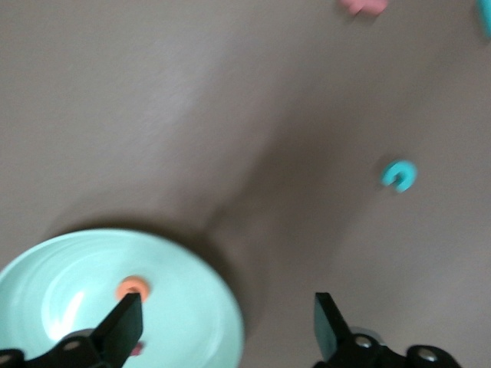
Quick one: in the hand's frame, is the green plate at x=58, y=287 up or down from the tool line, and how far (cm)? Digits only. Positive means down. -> 2.4
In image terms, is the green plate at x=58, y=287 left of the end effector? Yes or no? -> Yes
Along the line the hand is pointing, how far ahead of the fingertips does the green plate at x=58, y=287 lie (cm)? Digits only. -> 7.1
